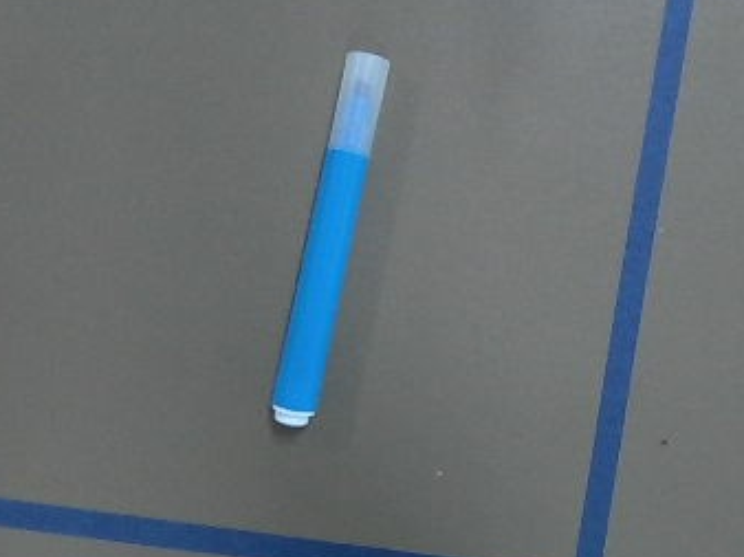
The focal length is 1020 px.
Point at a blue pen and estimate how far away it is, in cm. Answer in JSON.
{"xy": [366, 71], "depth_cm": 35.8}
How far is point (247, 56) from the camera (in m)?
0.365
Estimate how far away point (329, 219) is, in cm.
35.6
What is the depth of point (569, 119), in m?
0.371
